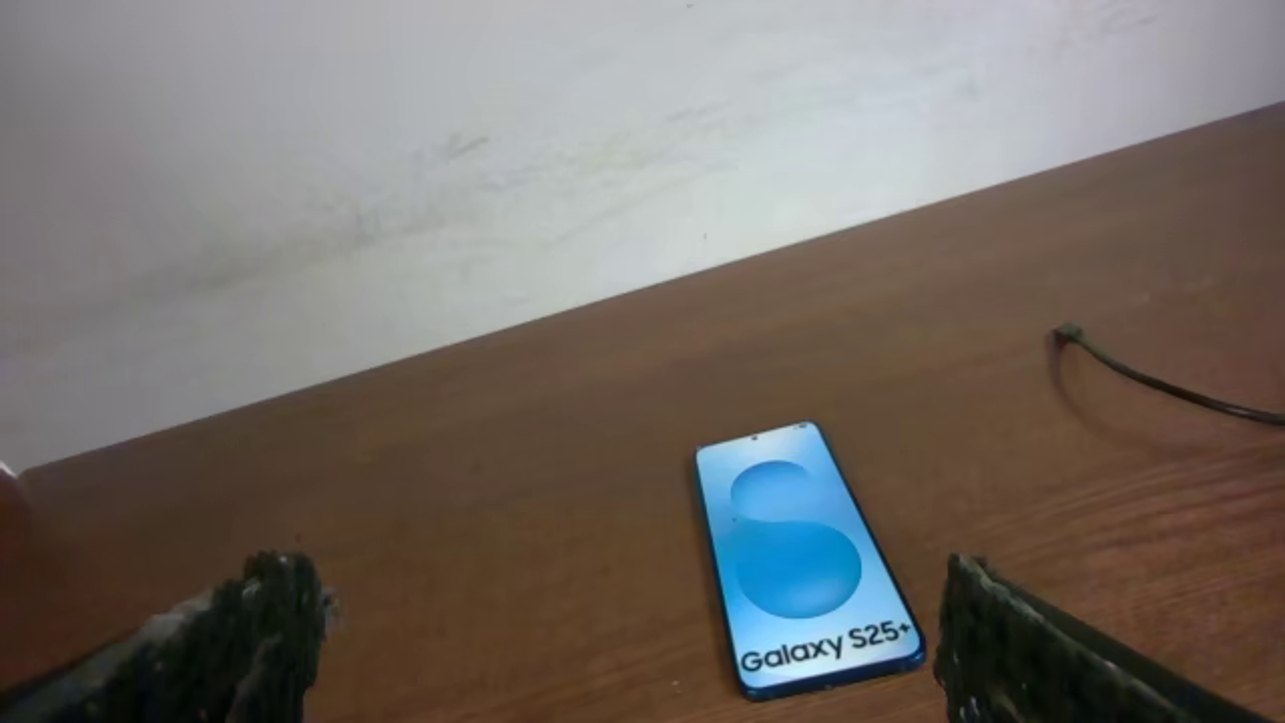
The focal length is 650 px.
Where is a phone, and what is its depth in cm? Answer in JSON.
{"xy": [824, 629], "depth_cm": 26.7}
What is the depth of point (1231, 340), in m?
0.36
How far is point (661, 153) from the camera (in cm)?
58.0
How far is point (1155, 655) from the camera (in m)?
0.23
